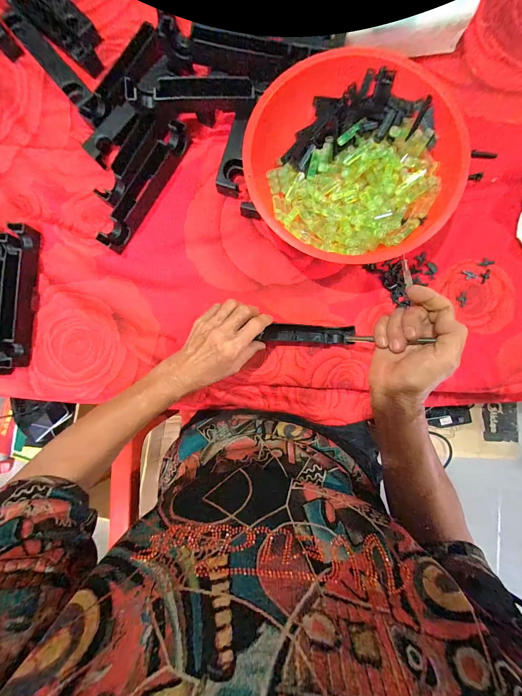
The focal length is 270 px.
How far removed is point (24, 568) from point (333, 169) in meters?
0.499

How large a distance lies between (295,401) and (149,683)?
12.01 inches

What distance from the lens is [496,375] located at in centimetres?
37.0

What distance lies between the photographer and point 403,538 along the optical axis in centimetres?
22.5

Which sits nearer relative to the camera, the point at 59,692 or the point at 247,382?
the point at 59,692

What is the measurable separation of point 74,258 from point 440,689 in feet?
1.755

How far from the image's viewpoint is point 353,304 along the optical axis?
1.251 feet

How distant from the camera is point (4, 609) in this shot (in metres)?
0.172

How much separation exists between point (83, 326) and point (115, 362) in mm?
67

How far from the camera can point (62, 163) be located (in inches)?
15.90

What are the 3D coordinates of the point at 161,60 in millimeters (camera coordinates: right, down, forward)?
(-132, -379, 362)

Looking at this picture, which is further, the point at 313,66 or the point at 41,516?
the point at 313,66

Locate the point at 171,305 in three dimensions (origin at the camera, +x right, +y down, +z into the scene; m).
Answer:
(-0.125, -0.059, 0.382)

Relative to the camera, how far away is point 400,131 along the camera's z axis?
0.326 metres

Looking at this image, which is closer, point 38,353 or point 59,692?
point 59,692

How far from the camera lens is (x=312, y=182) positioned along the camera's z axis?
36.3 cm

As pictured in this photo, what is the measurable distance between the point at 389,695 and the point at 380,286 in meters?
0.367

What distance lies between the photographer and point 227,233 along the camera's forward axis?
381mm

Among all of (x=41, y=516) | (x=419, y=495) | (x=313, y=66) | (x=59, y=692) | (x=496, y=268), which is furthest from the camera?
(x=496, y=268)

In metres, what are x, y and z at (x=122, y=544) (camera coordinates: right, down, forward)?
(-0.107, 0.152, 0.212)

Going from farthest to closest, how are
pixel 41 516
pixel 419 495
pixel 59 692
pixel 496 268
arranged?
pixel 496 268 → pixel 419 495 → pixel 41 516 → pixel 59 692

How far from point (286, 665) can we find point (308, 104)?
0.519m

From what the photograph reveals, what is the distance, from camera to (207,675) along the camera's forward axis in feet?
0.443
